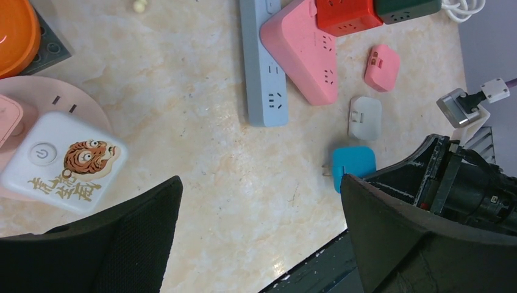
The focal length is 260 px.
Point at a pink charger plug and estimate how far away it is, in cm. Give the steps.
Location: (383, 66)
Opposite edges: (377, 90), (387, 46)
Size in pixels = sqrt((387 - 377)^2 + (90 - 46)^2) = 45 px
Real size: about 7.0 cm
Distance from the camera = focal length * real size / size in pixels = 260 * 7.0 / 45 = 40.4 cm
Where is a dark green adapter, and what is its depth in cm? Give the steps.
Location: (394, 13)
Opposite edges: (375, 12), (436, 12)
Size in pixels = 436 - 375 = 61 px
Real size: about 6.1 cm
Distance from the camera = focal length * real size / size in pixels = 260 * 6.1 / 61 = 26.0 cm
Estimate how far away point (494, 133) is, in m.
0.612
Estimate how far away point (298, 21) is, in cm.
28.2
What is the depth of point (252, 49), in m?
0.291
